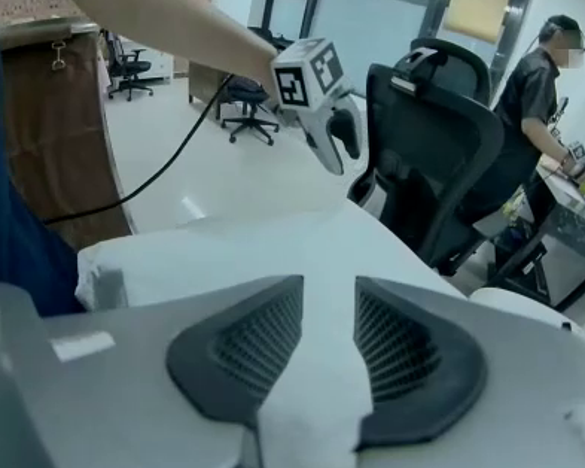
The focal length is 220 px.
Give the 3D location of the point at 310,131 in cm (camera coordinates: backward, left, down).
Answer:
(-29.3, -2.3, -14.2)

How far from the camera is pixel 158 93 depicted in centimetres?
277.9

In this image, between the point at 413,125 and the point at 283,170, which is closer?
the point at 413,125

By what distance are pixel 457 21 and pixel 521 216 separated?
6.470ft

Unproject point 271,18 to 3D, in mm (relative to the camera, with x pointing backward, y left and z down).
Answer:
(-2496, 477, -3254)

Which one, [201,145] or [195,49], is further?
[201,145]

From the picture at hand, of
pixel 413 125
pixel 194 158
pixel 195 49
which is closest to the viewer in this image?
pixel 195 49

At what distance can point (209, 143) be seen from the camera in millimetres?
2029

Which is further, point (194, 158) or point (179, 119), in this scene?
point (179, 119)

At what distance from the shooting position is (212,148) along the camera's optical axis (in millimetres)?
1985

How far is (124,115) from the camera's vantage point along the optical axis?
85.61 inches

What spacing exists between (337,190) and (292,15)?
9.081 feet

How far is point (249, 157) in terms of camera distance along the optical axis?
6.452ft

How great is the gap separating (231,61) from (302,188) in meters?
1.558

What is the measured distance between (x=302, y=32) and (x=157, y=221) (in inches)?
116.54

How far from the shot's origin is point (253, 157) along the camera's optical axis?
1.977 m

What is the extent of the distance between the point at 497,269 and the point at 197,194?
1875mm

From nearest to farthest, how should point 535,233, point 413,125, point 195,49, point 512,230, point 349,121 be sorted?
point 195,49 → point 349,121 → point 413,125 → point 535,233 → point 512,230

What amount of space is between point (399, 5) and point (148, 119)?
3.137m

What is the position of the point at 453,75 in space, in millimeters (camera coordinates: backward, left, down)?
(-364, -387, -365)

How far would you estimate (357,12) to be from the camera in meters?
1.729

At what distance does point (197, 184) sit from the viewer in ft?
5.281

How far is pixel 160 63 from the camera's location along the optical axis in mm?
2723
